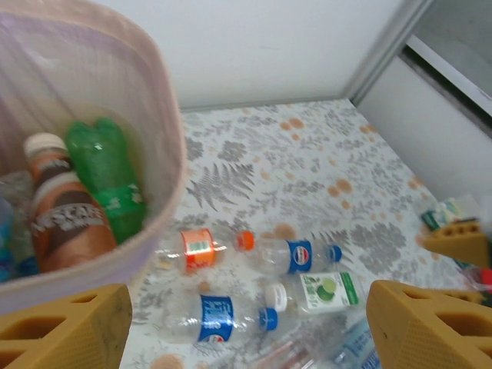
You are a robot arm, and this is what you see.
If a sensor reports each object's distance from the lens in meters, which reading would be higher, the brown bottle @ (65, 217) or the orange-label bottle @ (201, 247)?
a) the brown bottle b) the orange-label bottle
b

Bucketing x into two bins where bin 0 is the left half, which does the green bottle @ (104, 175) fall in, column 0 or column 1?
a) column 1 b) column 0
b

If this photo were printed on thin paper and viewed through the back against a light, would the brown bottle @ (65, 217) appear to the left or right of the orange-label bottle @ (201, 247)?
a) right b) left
a

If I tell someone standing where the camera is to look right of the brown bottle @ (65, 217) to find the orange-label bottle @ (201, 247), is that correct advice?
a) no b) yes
b

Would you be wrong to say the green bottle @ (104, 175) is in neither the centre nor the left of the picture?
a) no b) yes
b

